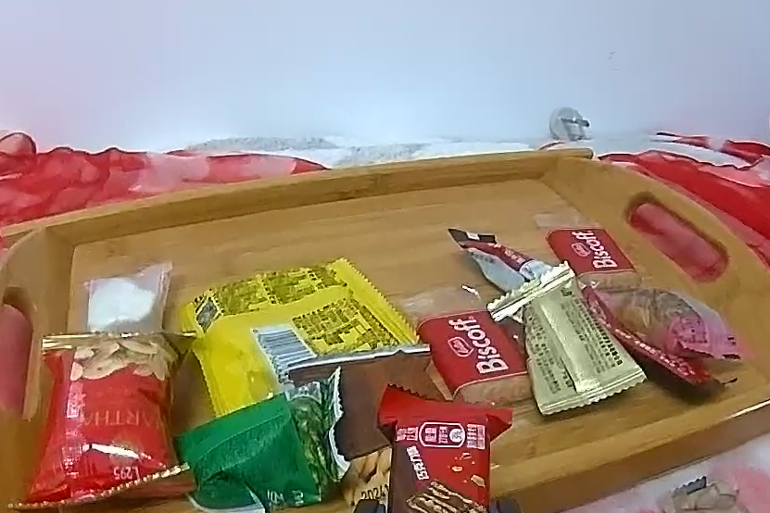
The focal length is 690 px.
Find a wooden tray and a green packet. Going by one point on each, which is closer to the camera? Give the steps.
Wooden tray: pixel (386, 218), depth ≈ 38.8 cm
Green packet: pixel (268, 457), depth ≈ 20.7 cm
Compare the depths: 20.7 < 38.8
Answer: green packet
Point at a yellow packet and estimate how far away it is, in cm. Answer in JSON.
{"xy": [258, 328], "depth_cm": 26.8}
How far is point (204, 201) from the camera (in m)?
0.37
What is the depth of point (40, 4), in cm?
44.3
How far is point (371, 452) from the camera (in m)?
0.23
